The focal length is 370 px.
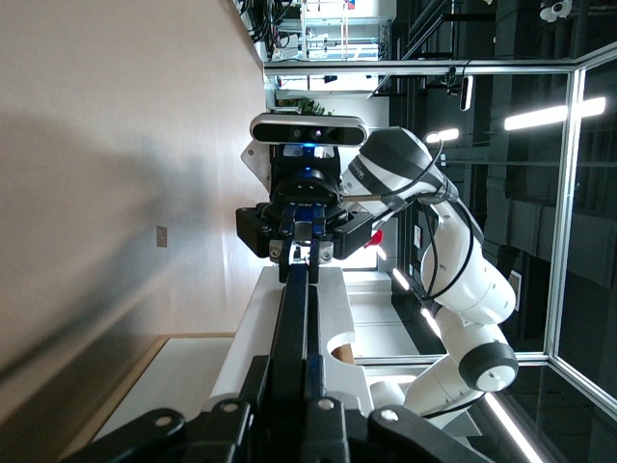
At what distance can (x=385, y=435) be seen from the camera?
103mm

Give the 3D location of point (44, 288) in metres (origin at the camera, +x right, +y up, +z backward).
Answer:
(-0.171, -0.034, -0.237)

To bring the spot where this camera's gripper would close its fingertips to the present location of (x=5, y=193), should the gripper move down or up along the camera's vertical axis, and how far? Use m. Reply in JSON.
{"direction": "up", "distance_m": 0.086}

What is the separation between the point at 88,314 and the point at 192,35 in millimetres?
448

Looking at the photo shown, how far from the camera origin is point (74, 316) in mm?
266

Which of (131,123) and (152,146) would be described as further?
(152,146)

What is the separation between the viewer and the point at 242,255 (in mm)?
909

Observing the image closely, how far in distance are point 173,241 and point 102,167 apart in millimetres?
166

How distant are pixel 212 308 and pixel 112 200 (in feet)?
1.130

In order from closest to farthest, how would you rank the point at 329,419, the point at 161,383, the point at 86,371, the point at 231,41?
the point at 329,419
the point at 86,371
the point at 161,383
the point at 231,41

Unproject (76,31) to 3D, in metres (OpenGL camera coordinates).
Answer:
(-0.176, 0.153, -0.277)

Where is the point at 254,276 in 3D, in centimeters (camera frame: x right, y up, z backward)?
(-16.5, -11.8, -109.3)

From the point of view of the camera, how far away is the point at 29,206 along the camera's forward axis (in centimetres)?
22.6

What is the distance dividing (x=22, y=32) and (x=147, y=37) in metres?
0.194

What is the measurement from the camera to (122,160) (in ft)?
1.118

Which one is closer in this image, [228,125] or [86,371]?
[86,371]

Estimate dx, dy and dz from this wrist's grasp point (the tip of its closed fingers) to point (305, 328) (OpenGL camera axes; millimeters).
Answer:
(7, 18, -12)

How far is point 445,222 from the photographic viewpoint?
1.918 ft

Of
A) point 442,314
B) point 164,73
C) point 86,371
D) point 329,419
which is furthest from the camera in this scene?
point 442,314

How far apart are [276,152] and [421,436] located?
300 mm

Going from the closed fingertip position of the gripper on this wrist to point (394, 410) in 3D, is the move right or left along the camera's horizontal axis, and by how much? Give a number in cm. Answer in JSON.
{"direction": "right", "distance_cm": 3.5}

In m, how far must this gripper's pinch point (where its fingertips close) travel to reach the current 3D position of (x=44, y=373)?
0.177

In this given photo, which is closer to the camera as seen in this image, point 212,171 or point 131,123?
point 131,123

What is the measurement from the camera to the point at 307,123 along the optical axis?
34.2 centimetres

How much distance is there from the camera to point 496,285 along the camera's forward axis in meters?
0.622

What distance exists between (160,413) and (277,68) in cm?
139.5

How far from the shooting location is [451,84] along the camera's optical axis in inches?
53.91
